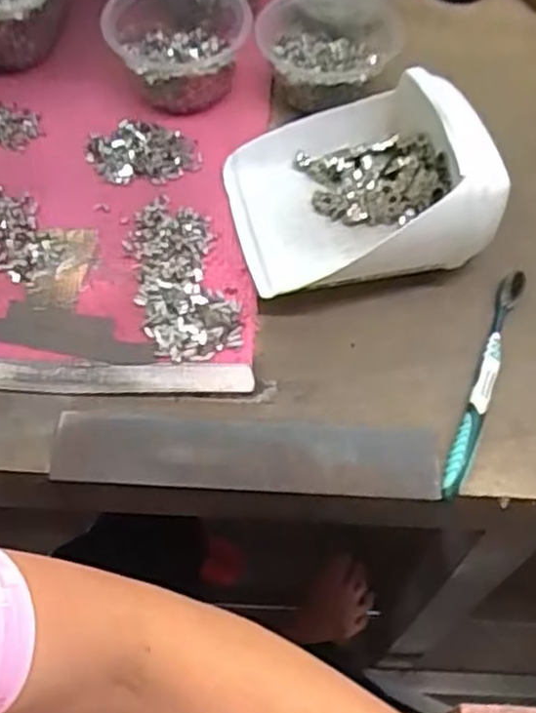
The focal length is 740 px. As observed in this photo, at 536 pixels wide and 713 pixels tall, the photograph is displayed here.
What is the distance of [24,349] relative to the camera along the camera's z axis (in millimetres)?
510

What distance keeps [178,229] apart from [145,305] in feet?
0.226

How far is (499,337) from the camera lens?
0.521 meters

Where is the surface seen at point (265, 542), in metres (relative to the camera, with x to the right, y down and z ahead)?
(-0.004, 0.252, 0.991)

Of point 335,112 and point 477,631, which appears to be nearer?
point 335,112

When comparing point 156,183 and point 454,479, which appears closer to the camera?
point 454,479

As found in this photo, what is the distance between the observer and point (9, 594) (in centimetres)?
29.4

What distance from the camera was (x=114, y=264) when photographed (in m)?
0.543

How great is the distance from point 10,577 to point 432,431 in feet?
0.935

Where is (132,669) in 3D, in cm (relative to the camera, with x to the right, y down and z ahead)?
(-6.2, 14.2, 32.8)

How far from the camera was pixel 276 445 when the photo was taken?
0.479 m

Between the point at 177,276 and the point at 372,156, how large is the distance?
0.179 metres

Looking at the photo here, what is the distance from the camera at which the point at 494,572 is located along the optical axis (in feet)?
2.066

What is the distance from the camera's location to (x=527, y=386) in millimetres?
507

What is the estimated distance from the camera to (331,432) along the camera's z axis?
0.487 metres

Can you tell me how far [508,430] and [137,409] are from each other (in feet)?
0.811

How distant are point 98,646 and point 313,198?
0.370 meters

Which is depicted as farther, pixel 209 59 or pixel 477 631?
pixel 477 631

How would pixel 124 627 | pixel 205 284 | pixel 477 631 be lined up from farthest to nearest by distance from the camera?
pixel 477 631, pixel 205 284, pixel 124 627

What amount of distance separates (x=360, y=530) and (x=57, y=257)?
60.7 cm

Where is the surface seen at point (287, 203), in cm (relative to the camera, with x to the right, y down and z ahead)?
(1.5, -11.5, 57.1)

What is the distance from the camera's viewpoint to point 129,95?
620mm

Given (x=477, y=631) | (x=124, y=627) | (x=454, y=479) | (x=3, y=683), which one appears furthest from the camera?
(x=477, y=631)
